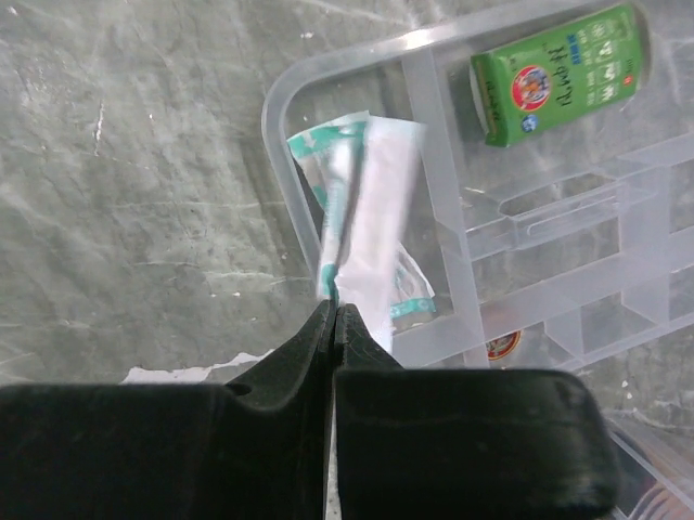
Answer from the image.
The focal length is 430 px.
Input: Please estimate how far the green box at [558, 70] lies from pixel [288, 66]. Roughly is fine.
Output: about 10 cm
Input: Depth estimate for pixel [529, 75], please. Roughly is fine.
Output: about 15 cm
Input: Would you say the organizer at [277, 130] sits under 20 cm away from the camera? Yes or no?
Output: yes
Input: Quick sanity check: the green box at [558, 70] more than 11 cm out from the camera? Yes or no?
Output: yes
Input: Tell me the distance from the viewpoint to pixel [146, 61]. Roughly is fine.
Output: about 14 cm
Input: does the white-and-teal packet at [363, 217] exceed 8 cm in distance from the camera
Yes or no?
Output: yes
Input: Who's closer to the camera, pixel [361, 350] or pixel [475, 50]?
Output: pixel [361, 350]
Input: Camera distance of pixel [127, 343]? Roughly is fine.
Output: about 17 cm
